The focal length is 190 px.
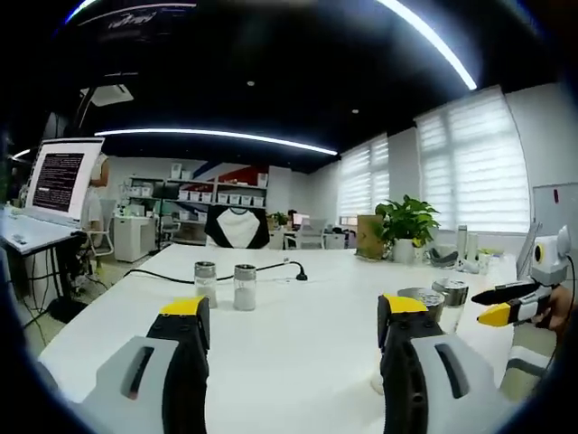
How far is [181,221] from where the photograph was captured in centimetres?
435.6

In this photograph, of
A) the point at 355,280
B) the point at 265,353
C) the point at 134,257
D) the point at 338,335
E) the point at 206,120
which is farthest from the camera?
the point at 206,120

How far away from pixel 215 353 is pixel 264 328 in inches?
4.18

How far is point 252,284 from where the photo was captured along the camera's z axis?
0.347m

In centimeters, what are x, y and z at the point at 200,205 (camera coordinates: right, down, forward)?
(-253.8, -24.9, 462.6)

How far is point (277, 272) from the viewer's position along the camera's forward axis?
0.646 meters

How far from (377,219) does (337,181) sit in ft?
12.063

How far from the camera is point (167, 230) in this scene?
3756 mm

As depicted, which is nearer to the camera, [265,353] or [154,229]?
[265,353]

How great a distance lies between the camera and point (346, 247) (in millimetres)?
3549

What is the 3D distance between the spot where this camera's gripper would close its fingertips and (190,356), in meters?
0.082

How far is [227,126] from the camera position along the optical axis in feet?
11.034

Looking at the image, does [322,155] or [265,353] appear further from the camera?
[322,155]

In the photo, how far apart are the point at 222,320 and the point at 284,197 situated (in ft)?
17.137

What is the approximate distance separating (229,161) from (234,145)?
2.235 ft

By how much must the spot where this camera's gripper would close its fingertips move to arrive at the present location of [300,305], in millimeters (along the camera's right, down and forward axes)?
(13, 149, 266)

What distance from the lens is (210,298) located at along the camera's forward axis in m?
0.323

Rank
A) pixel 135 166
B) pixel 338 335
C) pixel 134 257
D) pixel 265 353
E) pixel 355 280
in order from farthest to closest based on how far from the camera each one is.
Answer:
1. pixel 135 166
2. pixel 134 257
3. pixel 355 280
4. pixel 338 335
5. pixel 265 353

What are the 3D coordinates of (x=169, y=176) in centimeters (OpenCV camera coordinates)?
(-345.7, -104.9, 432.8)

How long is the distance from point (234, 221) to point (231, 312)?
3.390ft

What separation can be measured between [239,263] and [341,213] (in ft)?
12.347

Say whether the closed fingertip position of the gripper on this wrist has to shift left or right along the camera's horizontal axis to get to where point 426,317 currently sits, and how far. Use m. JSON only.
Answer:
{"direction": "right", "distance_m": 0.072}

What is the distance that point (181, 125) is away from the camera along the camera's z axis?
309.9 centimetres

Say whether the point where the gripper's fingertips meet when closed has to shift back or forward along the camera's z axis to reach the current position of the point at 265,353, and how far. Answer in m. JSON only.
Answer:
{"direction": "forward", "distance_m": 0.085}

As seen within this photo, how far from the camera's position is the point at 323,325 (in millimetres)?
300

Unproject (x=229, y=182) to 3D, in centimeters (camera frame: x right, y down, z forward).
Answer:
(-175.9, -88.1, 485.8)

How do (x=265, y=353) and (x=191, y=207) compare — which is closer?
(x=265, y=353)
